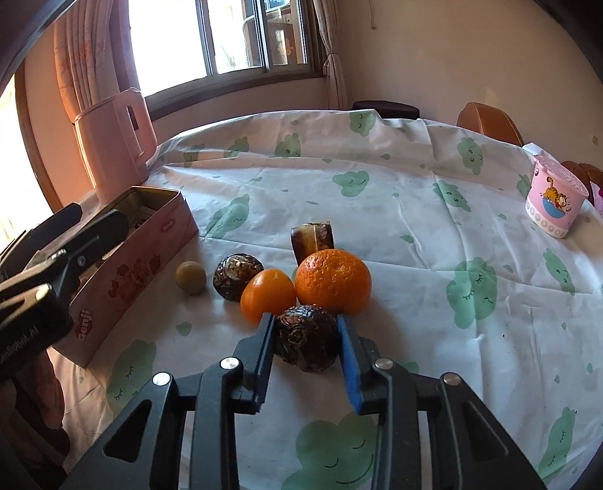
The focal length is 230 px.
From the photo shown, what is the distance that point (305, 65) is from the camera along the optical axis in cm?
155.4

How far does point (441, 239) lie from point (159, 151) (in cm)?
54.4

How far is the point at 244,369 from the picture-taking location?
75 millimetres

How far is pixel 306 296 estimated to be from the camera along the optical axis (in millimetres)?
128

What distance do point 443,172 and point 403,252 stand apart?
7.30 inches

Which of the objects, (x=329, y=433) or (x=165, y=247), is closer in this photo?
(x=329, y=433)

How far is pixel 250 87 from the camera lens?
1.23m

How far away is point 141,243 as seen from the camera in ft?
0.55

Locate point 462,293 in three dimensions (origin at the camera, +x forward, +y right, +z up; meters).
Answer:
(0.139, 0.116, -0.025)

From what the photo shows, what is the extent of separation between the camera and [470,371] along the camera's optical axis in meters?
0.10

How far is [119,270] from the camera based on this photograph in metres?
0.15

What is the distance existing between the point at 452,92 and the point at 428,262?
2338 millimetres

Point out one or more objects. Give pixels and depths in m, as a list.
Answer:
- oranges (331, 281): 0.124 m
- cloud-print desk (414, 211): 0.211 m
- dark wrinkled fruit (305, 337): 0.100 m

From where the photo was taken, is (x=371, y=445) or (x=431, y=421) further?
(x=371, y=445)

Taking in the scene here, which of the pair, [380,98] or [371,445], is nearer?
[371,445]

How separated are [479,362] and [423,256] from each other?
0.316ft

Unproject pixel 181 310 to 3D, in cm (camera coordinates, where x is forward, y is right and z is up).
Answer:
(15.7, -9.5, -3.9)

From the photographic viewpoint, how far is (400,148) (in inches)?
11.04
